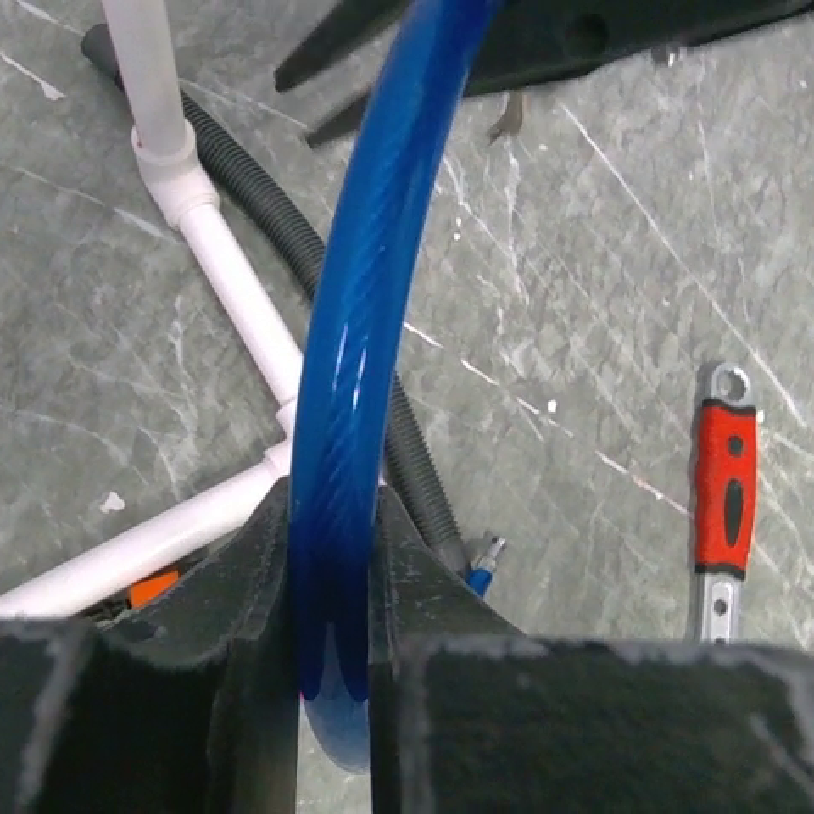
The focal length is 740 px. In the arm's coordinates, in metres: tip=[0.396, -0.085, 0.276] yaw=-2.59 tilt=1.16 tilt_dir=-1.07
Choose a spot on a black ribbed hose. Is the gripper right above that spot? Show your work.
Black ribbed hose: at (233, 168)
Going straight down, the gripper lands at: (343, 497)
Gap right in the image ≈ -0.047 m
Gap up in the image ≈ 0.224 m
Image right, in the arm's axes = (cos(yaw), sin(yaw)) = (cos(-2.59), sin(-2.59)) = (-0.852, -0.524)
Image up, in the arm's axes = (-sin(yaw), cos(yaw)) = (0.524, -0.852)
Move = gap right × image right + gap up × image up = -0.047 × (-0.852, -0.524) + 0.224 × (0.524, -0.852) = (0.157, -0.166) m
Goal = tip + move = (0.396, -0.085) + (0.157, -0.166) = (0.553, -0.251) m
Distance to move = √(0.157² + (-0.166)²) = 0.228 m
Lined up (within 0.02 m)? 0.228 ≥ 0.02, so no
